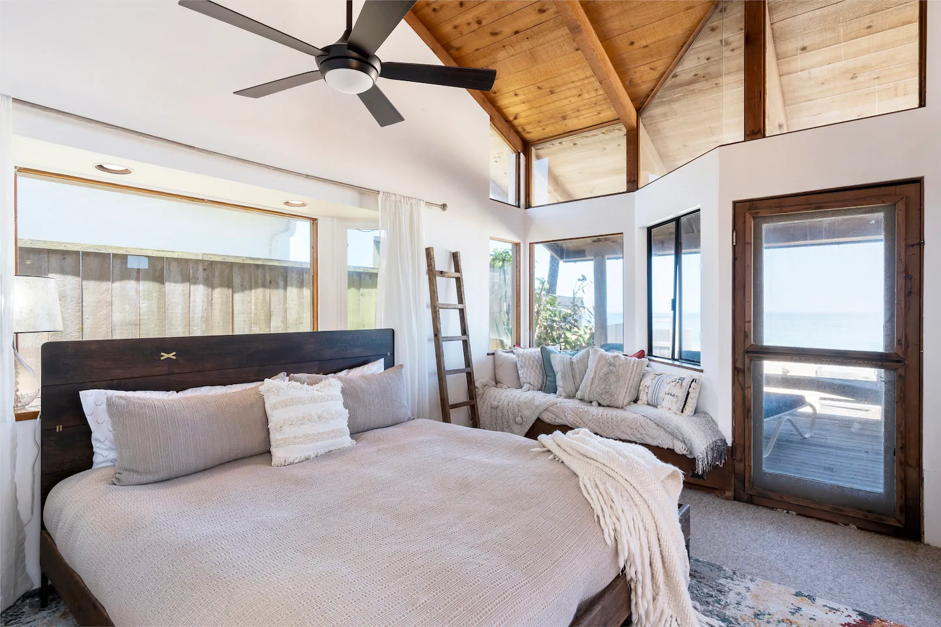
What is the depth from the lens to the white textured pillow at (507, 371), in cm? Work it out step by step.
Opposite edges: (506, 351), (508, 387)
Real size parallel to the image plane ≈ 33.6 cm
Size in the image = √((508 − 506)² + (387 − 351)²) = 36 px
Focal length ≈ 460 px
Distance from the camera = focal length × real size / size in the image = 460 × 33.6 / 36 = 429.3 cm
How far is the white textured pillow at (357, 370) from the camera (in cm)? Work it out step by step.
Opposite edges: (330, 376), (384, 359)
Real size parallel to the image plane ≈ 37.0 cm
Size in the image = √((384 − 330)² + (376 − 359)²) = 57 px
Distance from the camera = focal length × real size / size in the image = 460 × 37.0 / 57 = 298.6 cm
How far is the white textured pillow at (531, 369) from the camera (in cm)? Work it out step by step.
Opposite edges: (526, 348), (534, 390)
Real size parallel to the image plane ≈ 38.6 cm
Size in the image = √((534 − 526)² + (390 − 348)²) = 43 px
Distance from the camera = focal length × real size / size in the image = 460 × 38.6 / 43 = 412.9 cm
